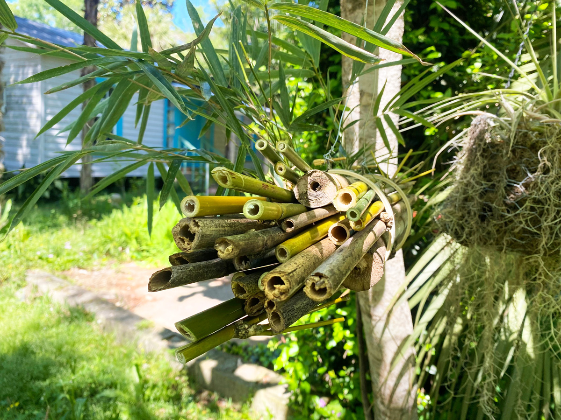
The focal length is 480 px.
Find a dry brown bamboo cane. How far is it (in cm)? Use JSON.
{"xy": [210, 230], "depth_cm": 42.3}
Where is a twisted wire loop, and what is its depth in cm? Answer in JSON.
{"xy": [384, 204], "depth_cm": 53.0}
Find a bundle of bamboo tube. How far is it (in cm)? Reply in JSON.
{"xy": [280, 247], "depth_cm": 43.7}
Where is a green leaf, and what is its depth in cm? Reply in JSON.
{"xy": [330, 39], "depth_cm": 48.5}
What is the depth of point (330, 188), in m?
0.49
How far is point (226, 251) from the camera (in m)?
0.41
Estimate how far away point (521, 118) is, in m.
0.73
